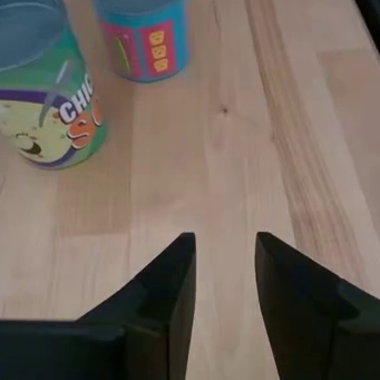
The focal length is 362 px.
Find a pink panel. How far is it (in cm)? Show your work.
Location: (160, 50)
Opposite edges: (143, 52), (173, 47)
Apparent span = √((173 - 143)² + (52 - 47)²) = 30 px
Real span ≈ 2.1 cm
Depth = focal length × real span / apparent span = 362 × 2.1 / 30 = 25.3 cm
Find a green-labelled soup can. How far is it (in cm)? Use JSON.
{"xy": [30, 78], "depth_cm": 17.3}
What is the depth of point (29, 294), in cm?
19.7
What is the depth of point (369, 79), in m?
0.264
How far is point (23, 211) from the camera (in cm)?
22.1
